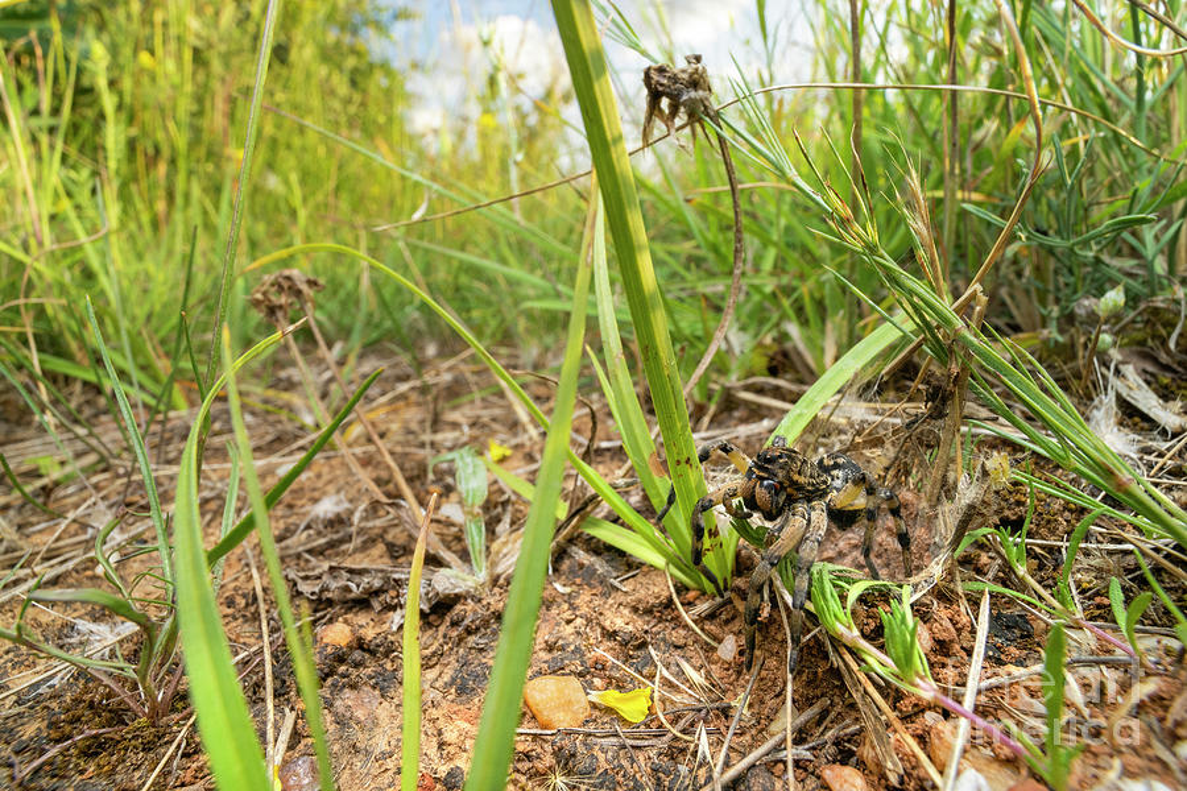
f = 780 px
distance between the thin twig at column 737, row 268 and the surface at column 1138, row 327: 6 in
depth reading for the wolf spider at column 793, row 516: 8 in
more distant of the thin twig at column 737, row 268 / the surface at column 582, row 52: The thin twig at column 737, row 268
the surface at column 577, row 20-the surface at column 623, row 661 closer to camera: The surface at column 577, row 20
